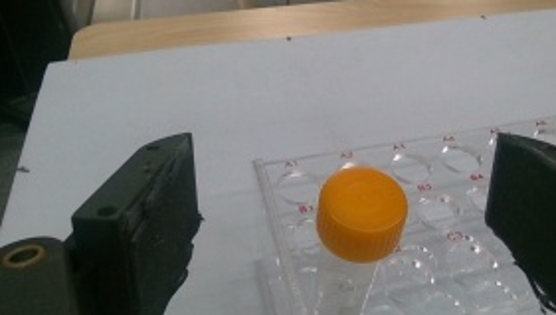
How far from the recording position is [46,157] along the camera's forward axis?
0.281 m

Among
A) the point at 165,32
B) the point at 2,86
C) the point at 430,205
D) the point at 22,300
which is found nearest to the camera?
the point at 22,300

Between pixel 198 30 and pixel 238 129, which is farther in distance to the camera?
pixel 198 30

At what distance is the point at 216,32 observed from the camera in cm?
43.5

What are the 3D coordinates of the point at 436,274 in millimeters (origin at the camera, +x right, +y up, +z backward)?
(53, -39, -142)

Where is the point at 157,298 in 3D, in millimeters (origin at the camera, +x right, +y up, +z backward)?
(-22, -25, -79)

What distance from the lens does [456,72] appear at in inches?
13.75

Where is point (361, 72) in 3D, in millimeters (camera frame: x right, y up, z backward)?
(68, 70, -349)

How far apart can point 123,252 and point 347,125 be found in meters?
0.248

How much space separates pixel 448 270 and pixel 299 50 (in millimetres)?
267

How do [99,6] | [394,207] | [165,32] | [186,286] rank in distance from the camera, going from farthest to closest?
[99,6] > [165,32] > [186,286] > [394,207]

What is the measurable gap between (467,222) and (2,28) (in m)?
1.318

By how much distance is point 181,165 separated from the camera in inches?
3.52

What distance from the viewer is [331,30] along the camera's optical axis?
0.439 meters

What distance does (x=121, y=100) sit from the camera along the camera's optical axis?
0.323m

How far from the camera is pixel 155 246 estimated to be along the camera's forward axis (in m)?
0.077

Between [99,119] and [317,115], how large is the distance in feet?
0.504

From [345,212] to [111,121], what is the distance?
0.249 metres

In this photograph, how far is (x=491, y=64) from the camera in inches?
14.12

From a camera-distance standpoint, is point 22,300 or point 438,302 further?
point 438,302

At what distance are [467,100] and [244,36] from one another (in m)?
0.221

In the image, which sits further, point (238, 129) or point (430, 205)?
point (238, 129)

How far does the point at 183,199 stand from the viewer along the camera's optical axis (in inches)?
3.56
